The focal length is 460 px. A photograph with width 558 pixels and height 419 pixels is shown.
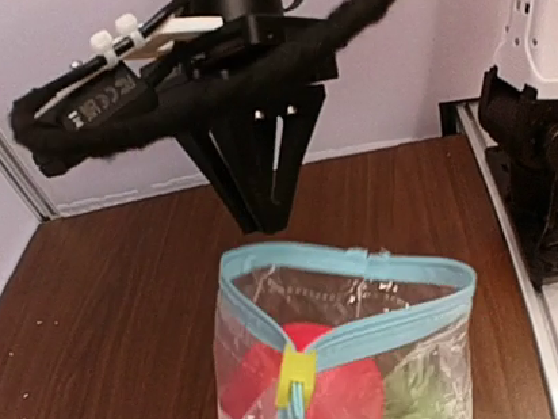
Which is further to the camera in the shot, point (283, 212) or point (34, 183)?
point (34, 183)

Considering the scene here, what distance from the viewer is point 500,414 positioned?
29.1 cm

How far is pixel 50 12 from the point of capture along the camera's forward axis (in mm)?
545

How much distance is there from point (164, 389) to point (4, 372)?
0.854 feet

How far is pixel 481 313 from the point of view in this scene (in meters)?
0.360

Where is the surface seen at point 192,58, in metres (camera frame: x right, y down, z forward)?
(-0.039, -0.068, 0.196)

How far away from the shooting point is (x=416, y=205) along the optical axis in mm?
480

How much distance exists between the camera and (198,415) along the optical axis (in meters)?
0.376

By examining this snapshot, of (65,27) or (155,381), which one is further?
(65,27)

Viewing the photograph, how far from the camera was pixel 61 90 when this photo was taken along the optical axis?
0.150 meters

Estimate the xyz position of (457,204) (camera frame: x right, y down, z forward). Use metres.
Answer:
(0.190, -0.006, 0.461)

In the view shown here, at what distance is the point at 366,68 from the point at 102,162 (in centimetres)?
44.0

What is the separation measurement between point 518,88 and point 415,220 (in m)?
0.189

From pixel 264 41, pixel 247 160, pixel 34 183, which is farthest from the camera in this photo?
pixel 34 183

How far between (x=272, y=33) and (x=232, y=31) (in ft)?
0.057

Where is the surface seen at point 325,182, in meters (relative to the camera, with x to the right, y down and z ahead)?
(0.058, -0.033, 0.560)

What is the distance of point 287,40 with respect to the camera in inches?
7.33

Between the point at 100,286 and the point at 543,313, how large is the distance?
50.4cm

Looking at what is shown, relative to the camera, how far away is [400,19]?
0.520 m

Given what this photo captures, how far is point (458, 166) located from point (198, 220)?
332 millimetres

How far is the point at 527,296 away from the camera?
0.355 m

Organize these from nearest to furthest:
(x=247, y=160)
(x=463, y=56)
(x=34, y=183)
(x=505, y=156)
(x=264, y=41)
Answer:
1. (x=264, y=41)
2. (x=247, y=160)
3. (x=505, y=156)
4. (x=463, y=56)
5. (x=34, y=183)

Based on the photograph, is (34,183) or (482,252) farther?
(34,183)
